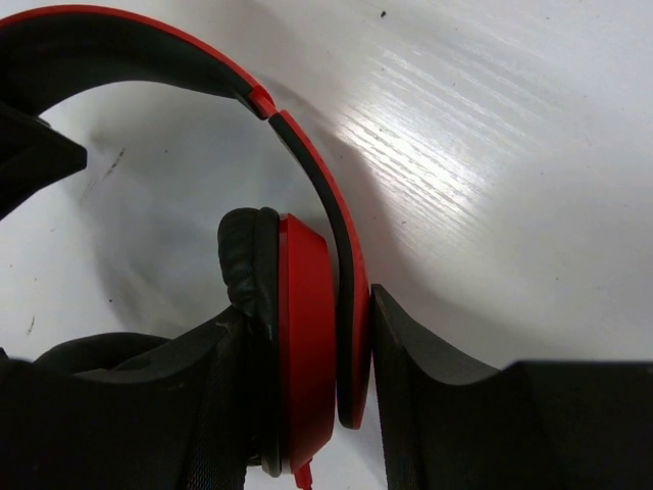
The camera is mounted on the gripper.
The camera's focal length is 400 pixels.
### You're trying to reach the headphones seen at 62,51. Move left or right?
left

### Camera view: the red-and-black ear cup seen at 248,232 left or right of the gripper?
left

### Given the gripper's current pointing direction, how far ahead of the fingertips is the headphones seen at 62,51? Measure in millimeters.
62 mm

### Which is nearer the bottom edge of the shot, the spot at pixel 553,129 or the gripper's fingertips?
the gripper's fingertips

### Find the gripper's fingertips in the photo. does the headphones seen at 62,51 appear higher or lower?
higher

